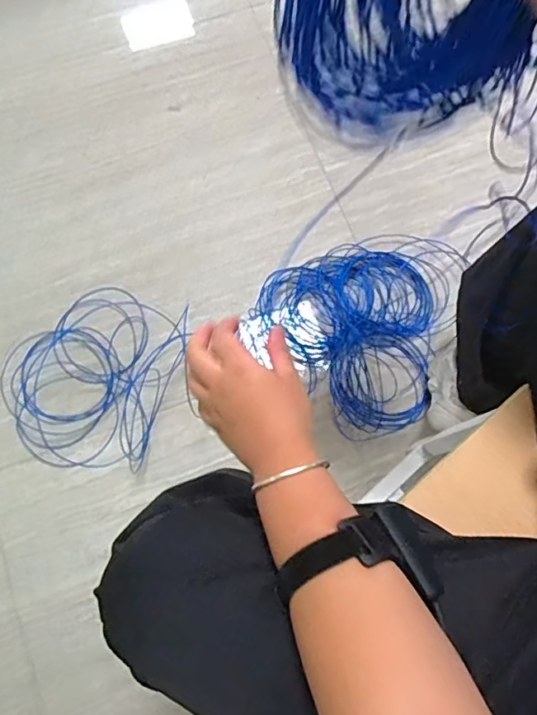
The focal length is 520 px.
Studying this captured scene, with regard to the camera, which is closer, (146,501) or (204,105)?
(146,501)

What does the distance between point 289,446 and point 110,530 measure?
0.67m

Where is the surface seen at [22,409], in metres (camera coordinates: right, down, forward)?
(-0.447, 0.096, 0.946)

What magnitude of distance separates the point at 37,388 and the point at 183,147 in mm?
581

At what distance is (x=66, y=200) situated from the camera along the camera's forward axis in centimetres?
109.6

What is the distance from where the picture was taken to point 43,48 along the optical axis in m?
1.23

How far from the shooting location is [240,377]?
0.40m

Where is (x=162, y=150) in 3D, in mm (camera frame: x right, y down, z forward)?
(-221, -434, 1119)

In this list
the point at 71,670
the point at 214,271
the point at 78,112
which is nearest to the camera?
the point at 71,670

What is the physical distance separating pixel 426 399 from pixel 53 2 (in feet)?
4.08

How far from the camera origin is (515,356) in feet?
1.92

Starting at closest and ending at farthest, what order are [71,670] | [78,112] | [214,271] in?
[71,670] → [214,271] → [78,112]

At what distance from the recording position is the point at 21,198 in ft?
3.60

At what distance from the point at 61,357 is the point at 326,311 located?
1.664 feet

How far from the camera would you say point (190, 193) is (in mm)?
1094

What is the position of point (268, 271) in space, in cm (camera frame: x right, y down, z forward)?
(0.0, -16.9, 103.3)

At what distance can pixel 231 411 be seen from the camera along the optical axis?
39.5 cm

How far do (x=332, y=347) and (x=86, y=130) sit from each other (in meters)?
0.72

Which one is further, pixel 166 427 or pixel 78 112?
pixel 78 112

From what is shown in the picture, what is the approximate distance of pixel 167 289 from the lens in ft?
3.38

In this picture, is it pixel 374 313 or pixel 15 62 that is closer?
pixel 374 313

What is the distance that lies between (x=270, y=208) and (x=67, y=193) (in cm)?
42.4

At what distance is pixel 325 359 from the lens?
3.196 feet
